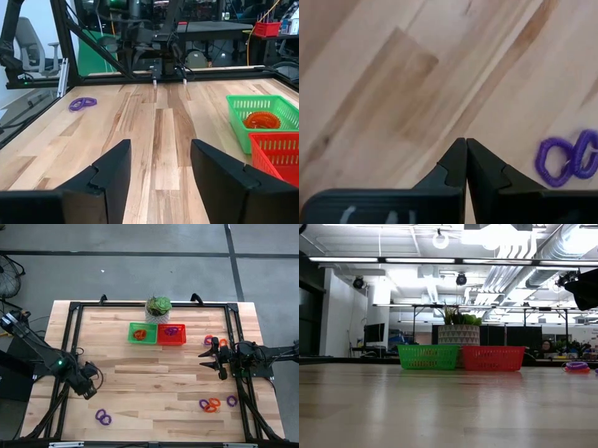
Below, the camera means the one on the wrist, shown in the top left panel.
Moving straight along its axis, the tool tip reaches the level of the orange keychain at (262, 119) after 26.6 cm.
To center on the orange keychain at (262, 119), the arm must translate right.
